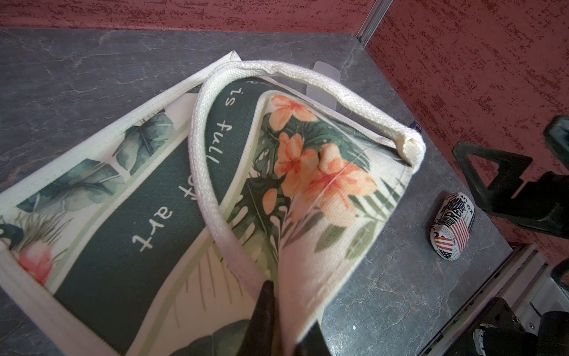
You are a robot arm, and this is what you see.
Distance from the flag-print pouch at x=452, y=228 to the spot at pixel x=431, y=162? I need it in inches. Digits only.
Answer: 7.4
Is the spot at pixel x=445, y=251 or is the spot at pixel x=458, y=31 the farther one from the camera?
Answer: spot at pixel x=458, y=31
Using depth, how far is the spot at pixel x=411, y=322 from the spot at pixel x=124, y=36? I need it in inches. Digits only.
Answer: 28.3
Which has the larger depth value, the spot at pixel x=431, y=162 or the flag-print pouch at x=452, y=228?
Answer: spot at pixel x=431, y=162
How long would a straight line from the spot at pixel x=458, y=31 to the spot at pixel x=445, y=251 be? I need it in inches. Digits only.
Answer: 20.2
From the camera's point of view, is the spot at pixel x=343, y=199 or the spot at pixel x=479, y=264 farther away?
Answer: spot at pixel x=479, y=264
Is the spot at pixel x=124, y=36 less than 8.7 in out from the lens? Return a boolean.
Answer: False
